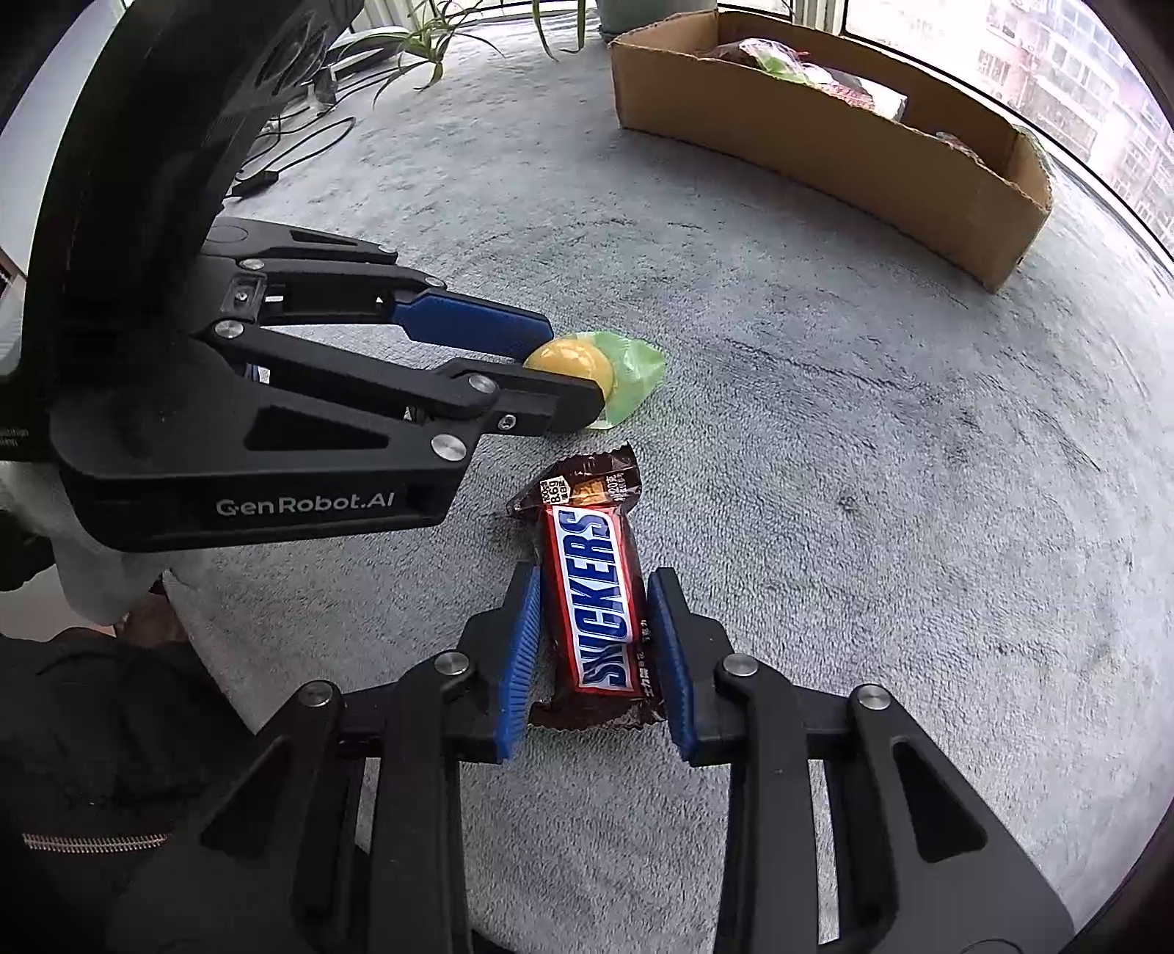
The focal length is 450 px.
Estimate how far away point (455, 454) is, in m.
0.081
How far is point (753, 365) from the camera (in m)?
0.153
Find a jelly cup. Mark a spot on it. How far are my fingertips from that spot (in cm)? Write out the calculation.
Where the fingertips would meet: at (592, 589), depth ≈ 12.9 cm
Jelly cup: at (572, 359), depth ≈ 13.3 cm
Forward = object depth − fingertip depth = 13.3 − 12.9 = 0.4 cm
Right of the fingertips ≈ -0.6 cm
Down from the fingertips ≈ -6.8 cm
Straight-line distance = √(forward² + right² + down²) = √(0.4² + (-0.6)² + (-6.8)²) = 6.8 cm
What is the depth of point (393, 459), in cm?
7.2
